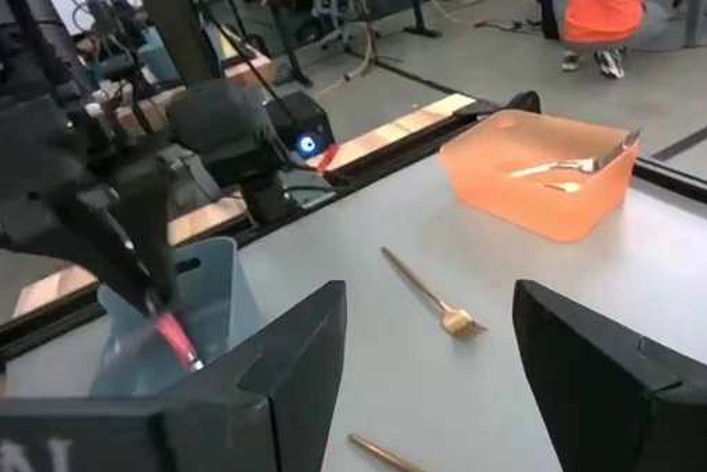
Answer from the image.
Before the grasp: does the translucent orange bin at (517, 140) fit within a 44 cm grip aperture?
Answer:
Yep.
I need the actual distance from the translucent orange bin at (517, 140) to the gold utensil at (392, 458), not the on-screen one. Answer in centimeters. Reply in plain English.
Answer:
40.6 cm or so.
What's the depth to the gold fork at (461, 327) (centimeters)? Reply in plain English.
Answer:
The camera is 39.5 cm from the gold fork at (461, 327).
